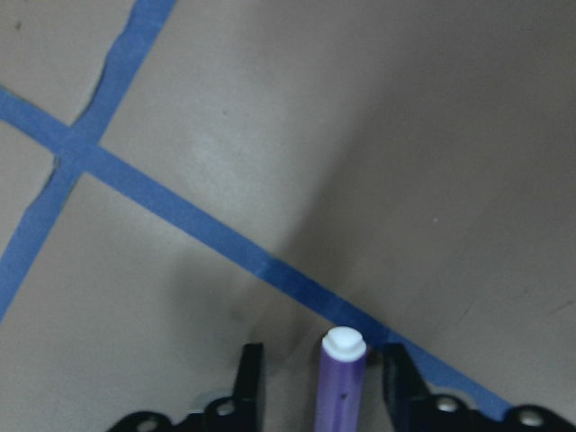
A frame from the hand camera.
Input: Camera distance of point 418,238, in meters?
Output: Approx. 0.144 meters
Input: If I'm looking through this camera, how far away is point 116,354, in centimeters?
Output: Approx. 15.5 centimeters
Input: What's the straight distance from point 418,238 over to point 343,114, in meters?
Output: Approx. 0.050 meters
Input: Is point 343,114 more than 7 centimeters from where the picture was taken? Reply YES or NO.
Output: YES
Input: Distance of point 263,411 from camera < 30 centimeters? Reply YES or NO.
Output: YES
